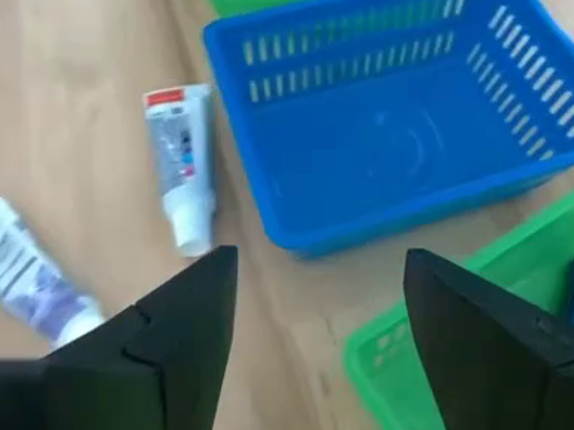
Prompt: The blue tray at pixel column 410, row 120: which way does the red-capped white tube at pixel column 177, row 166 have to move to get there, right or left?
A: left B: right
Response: B

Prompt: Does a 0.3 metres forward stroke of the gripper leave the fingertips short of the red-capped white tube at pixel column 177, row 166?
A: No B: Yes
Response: A

